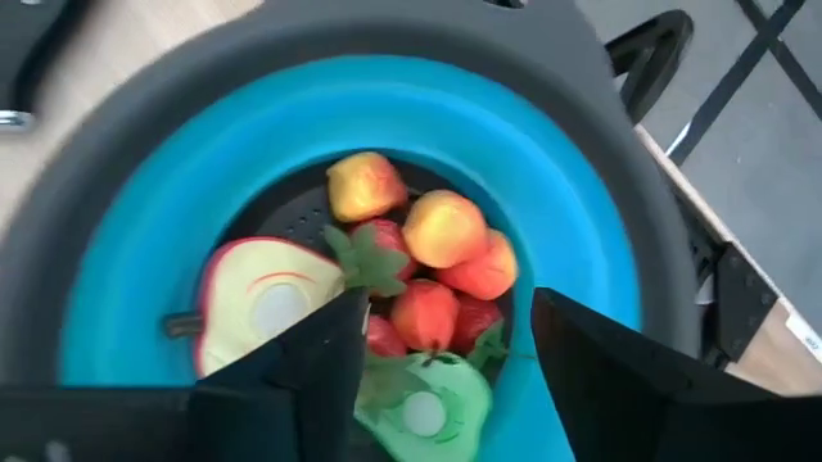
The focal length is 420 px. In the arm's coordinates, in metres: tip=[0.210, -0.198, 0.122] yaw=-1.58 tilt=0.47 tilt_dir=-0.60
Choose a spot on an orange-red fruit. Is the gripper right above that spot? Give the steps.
Orange-red fruit: at (443, 230)
Where the gripper would land: (403, 284)
Error right in the picture ≈ 0.014 m
Error up in the picture ≈ 0.020 m
Picture right, in the arm's axes = (cos(yaw), sin(yaw)) = (cos(-1.58), sin(-1.58)) = (-0.009, -1.000)
Picture up, in the arm's axes = (-sin(yaw), cos(yaw)) = (1.000, -0.009)
Move = error right · picture right + error up · picture up = 0.014 · (-0.009, -1.000) + 0.020 · (1.000, -0.009) = (0.020, -0.014) m
New position = tip + move = (0.210, -0.198) + (0.020, -0.014) = (0.230, -0.212) m
Distance to move = √(0.020² + (-0.014)²) = 0.024 m
Lined up (within 0.02 m)? 0.024 ≥ 0.02, so no
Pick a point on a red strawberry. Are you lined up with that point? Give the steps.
Red strawberry: at (387, 345)
Where the gripper would land: (403, 284)
Error right in the picture ≈ -0.004 m
Error up in the picture ≈ -0.026 m
Picture right, in the arm's axes = (cos(yaw), sin(yaw)) = (cos(-1.58), sin(-1.58)) = (-0.009, -1.000)
Picture up, in the arm's axes = (-sin(yaw), cos(yaw)) = (1.000, -0.009)
Move = error right · picture right + error up · picture up = -0.004 · (-0.009, -1.000) + (-0.026) · (1.000, -0.009) = (-0.026, 0.004) m
New position = tip + move = (0.210, -0.198) + (-0.026, 0.004) = (0.184, -0.194) m
Distance to move = √((-0.026)² + 0.004²) = 0.026 m
Lined up (within 0.02 m)? 0.026 ≥ 0.02, so no
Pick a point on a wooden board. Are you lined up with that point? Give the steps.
Wooden board: at (132, 30)
Where the gripper would land: (403, 284)
Error right in the picture ≈ -0.103 m
Error up in the picture ≈ 0.099 m
Picture right, in the arm's axes = (cos(yaw), sin(yaw)) = (cos(-1.58), sin(-1.58)) = (-0.009, -1.000)
Picture up, in the arm's axes = (-sin(yaw), cos(yaw)) = (1.000, -0.009)
Move = error right · picture right + error up · picture up = -0.103 · (-0.009, -1.000) + 0.099 · (1.000, -0.009) = (0.100, 0.102) m
New position = tip + move = (0.210, -0.198) + (0.100, 0.102) = (0.310, -0.096) m
Distance to move = √(0.100² + 0.102²) = 0.143 m
Lined up (within 0.02 m)? 0.143 ≥ 0.02, so no
